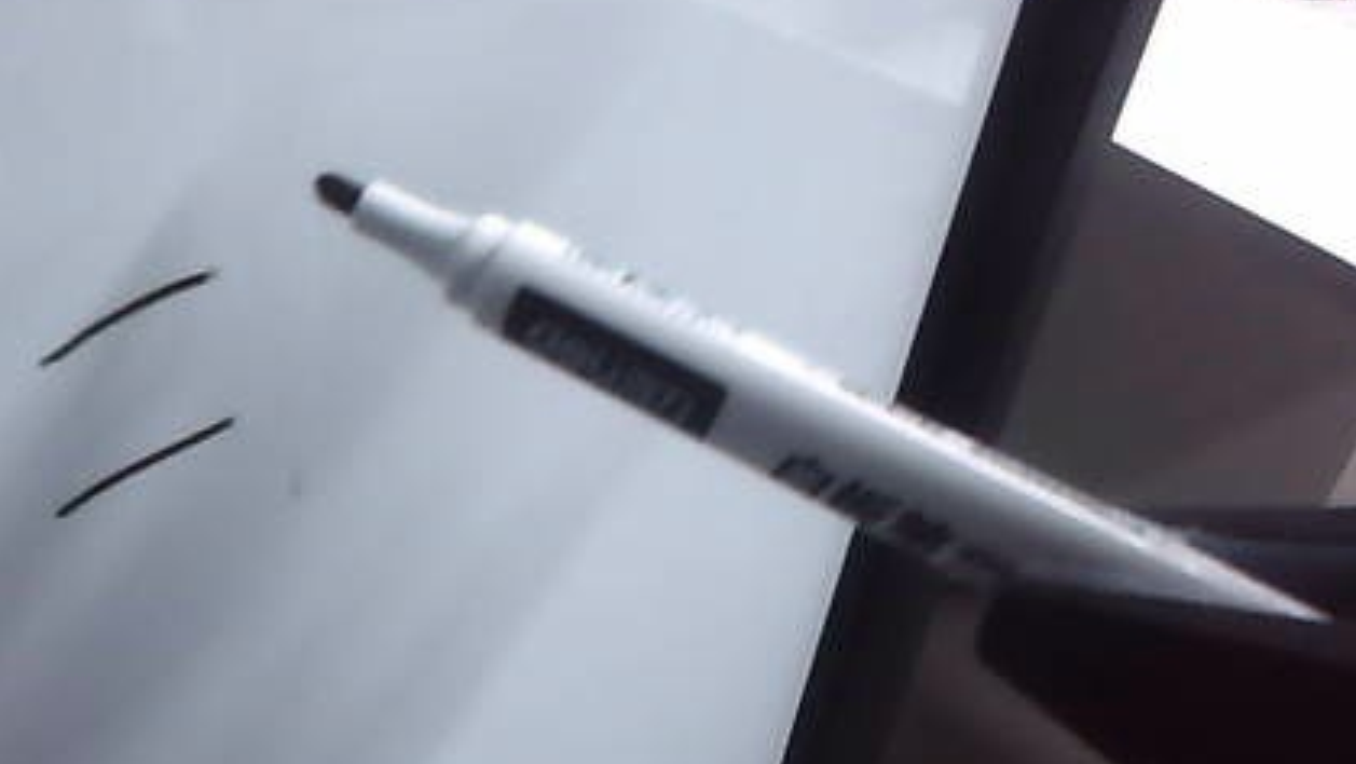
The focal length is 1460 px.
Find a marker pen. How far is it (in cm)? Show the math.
Position in the image: (920, 487)
Edges: (780, 480), (831, 375)
Size in the image = sqrt((831 - 780)**2 + (480 - 375)**2) = 117 px
Actual size ~ 1.3 cm
Distance = focal length * actual size / size in the image = 1460 * 1.3 / 117 = 16.2 cm
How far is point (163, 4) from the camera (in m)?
0.19
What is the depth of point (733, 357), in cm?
16.8
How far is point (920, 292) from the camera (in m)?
0.38
